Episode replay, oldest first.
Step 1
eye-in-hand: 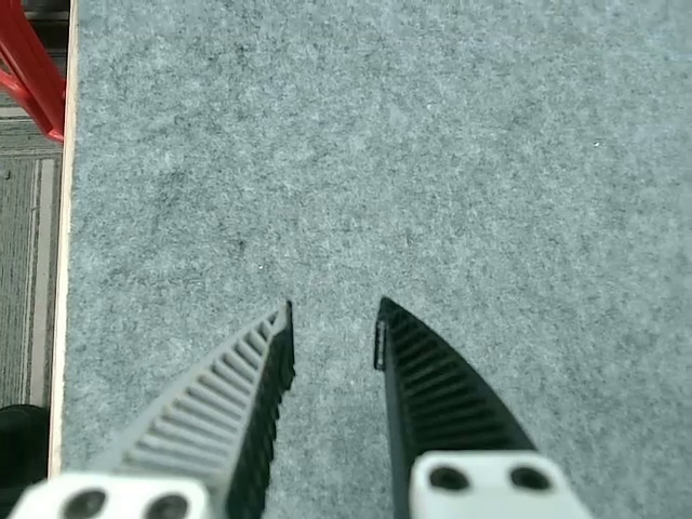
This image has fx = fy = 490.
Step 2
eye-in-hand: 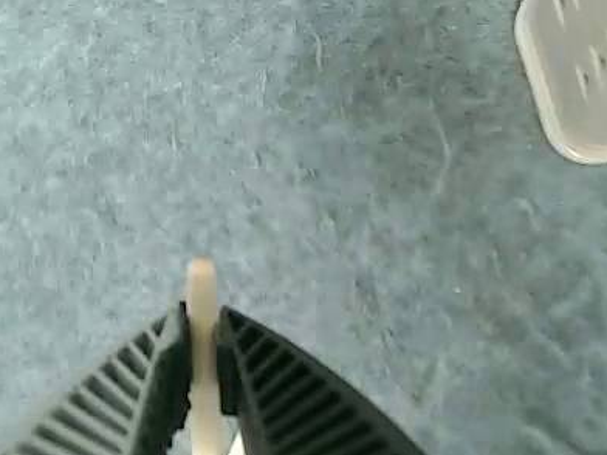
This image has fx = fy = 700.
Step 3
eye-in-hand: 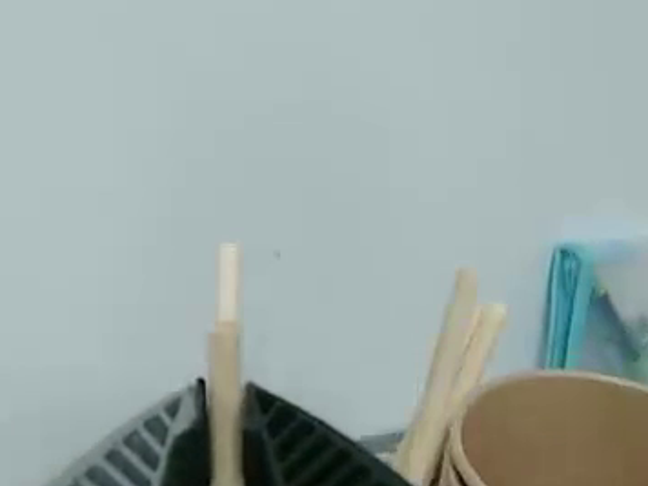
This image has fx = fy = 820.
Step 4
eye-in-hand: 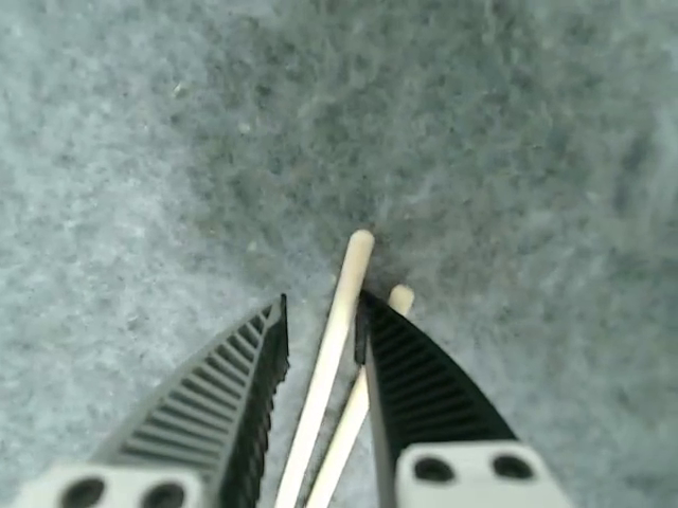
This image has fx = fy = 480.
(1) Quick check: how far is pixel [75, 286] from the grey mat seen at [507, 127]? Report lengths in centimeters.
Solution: 11.8 centimetres
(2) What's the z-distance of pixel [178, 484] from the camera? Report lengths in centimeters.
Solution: 7.1 centimetres
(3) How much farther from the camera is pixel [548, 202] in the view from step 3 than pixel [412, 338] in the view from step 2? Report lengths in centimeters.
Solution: 22.5 centimetres
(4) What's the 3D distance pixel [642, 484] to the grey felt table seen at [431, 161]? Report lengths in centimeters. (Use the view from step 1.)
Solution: 17.9 centimetres
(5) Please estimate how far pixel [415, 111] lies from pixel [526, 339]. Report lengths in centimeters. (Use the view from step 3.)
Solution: 19.4 centimetres
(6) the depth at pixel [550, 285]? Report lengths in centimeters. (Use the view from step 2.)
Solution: 27.4 centimetres
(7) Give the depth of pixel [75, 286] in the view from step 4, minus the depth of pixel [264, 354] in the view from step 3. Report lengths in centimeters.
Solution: -30.6 centimetres
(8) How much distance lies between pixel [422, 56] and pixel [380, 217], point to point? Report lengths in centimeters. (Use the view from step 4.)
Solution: 3.7 centimetres
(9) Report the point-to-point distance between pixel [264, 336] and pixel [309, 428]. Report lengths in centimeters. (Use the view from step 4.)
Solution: 4.1 centimetres
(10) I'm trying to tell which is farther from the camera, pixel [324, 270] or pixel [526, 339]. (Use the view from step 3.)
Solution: pixel [526, 339]
